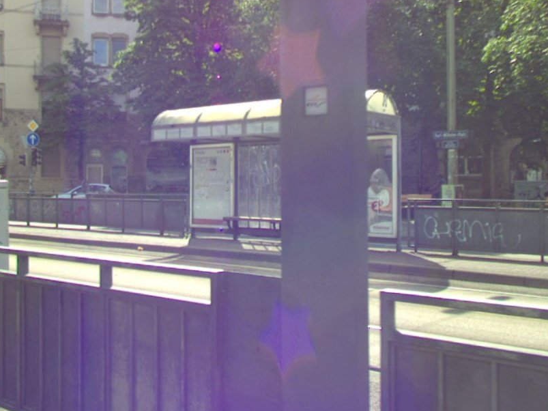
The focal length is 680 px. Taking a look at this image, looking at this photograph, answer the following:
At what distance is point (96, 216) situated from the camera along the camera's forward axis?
59.0 feet

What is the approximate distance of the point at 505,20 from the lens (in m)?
23.5

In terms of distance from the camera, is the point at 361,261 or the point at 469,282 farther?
the point at 361,261

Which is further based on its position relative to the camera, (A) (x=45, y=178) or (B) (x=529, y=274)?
(A) (x=45, y=178)

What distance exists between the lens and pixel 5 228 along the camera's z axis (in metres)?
4.21

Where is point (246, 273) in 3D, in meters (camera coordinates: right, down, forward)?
(-0.47, 1.05, 10.89)

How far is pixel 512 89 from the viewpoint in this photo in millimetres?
24100

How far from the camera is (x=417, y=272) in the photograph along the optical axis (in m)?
10.6

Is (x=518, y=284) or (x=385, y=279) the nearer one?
(x=518, y=284)

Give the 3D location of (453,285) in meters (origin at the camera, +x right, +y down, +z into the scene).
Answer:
(2.48, 1.08, 9.85)

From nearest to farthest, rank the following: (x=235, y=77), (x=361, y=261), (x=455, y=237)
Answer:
(x=361, y=261) → (x=455, y=237) → (x=235, y=77)

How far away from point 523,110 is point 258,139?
1310cm

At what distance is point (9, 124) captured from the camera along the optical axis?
41757 mm

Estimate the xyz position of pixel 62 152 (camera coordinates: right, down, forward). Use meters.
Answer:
(-13.71, -3.31, 42.92)

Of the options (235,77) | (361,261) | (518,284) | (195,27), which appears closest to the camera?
(518,284)

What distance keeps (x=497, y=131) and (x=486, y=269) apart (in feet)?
51.9

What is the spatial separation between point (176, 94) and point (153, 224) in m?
12.3

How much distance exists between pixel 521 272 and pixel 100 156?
3712 centimetres

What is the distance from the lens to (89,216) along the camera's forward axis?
1804cm

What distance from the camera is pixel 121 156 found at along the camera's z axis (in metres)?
44.1

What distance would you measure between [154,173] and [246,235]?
30397 mm

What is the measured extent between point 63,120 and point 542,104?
85.2ft

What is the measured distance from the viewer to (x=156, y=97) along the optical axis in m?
27.6
